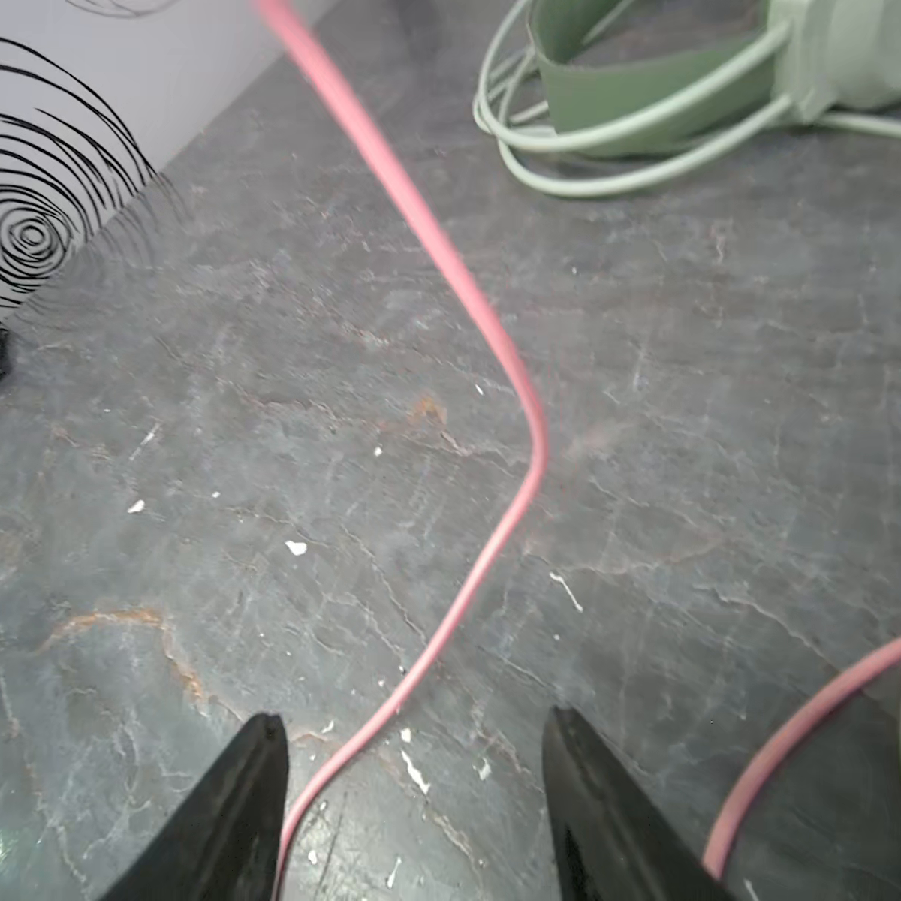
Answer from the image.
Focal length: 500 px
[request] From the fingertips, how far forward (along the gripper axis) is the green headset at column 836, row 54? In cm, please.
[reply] About 16.0 centimetres
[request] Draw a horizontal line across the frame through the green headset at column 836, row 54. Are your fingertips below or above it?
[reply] Below
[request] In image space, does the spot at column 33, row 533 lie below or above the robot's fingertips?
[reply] Above
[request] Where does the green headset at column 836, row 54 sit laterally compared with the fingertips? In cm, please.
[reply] Right: 15.7 centimetres
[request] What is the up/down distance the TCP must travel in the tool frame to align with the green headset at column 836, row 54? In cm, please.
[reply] Up: 12.4 centimetres
